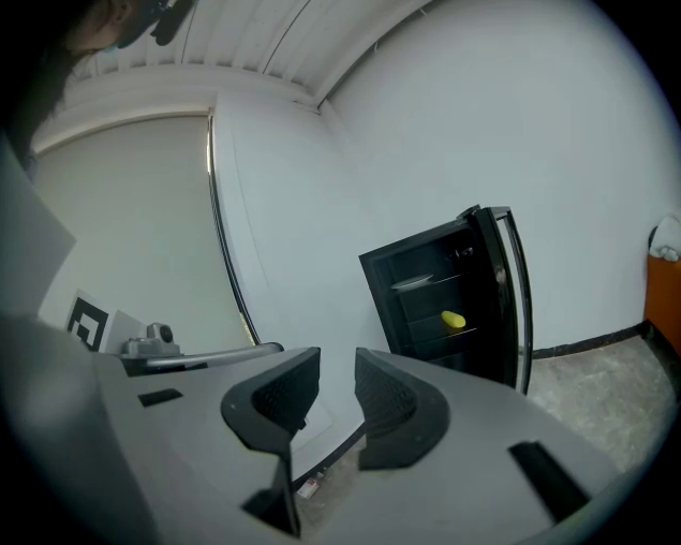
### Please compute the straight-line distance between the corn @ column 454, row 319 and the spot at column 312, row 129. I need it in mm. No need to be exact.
About 1746 mm, straight-line.

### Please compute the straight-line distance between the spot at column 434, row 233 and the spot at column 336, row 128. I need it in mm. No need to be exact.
About 1531 mm, straight-line.

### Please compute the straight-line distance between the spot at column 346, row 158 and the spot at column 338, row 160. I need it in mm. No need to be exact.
About 79 mm, straight-line.

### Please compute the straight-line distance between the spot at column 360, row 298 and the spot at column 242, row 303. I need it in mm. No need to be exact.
About 690 mm, straight-line.

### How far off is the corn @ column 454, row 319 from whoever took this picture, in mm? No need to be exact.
Its depth is about 531 mm.

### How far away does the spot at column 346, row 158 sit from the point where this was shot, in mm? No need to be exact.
Somewhere near 1251 mm.

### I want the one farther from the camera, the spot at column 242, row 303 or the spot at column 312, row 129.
It's the spot at column 312, row 129.

